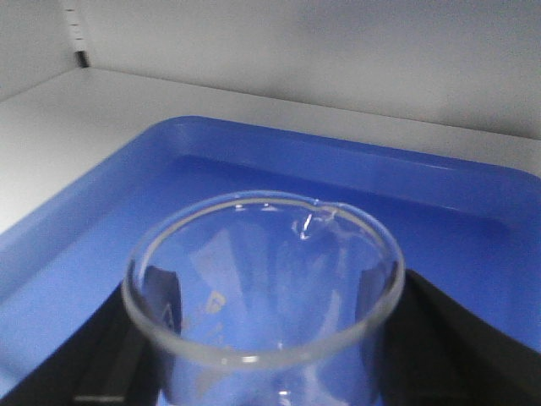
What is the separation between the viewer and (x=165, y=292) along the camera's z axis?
100 millimetres

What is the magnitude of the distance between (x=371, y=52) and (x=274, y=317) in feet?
1.121

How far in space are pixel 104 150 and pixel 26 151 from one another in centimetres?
8.5

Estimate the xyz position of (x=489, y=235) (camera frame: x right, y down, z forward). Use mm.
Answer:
(145, 30, 280)

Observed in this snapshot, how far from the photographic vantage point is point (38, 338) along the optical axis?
0.789 ft

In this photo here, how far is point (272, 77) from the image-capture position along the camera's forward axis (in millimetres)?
472

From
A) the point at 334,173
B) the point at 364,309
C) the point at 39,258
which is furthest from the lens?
the point at 334,173

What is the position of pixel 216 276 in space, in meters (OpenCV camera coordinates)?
(-0.016, 0.026, 0.124)

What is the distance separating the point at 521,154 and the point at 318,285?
31.5 cm

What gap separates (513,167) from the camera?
0.343 m

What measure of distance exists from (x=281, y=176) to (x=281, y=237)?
0.226 m

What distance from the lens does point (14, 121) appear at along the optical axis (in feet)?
1.602

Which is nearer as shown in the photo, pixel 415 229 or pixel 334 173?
pixel 415 229

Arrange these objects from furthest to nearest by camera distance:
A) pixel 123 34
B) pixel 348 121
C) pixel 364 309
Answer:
pixel 123 34, pixel 348 121, pixel 364 309

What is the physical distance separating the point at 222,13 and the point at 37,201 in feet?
0.890

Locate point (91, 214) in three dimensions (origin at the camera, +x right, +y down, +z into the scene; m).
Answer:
(-0.134, 0.018, 0.311)

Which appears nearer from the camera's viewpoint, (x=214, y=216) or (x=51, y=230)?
(x=214, y=216)

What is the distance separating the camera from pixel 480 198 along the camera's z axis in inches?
11.55

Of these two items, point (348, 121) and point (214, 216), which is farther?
point (348, 121)

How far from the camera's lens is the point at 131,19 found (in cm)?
52.9

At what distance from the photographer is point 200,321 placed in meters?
0.116

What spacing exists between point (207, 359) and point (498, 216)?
271 mm

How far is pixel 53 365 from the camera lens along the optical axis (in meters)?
0.071
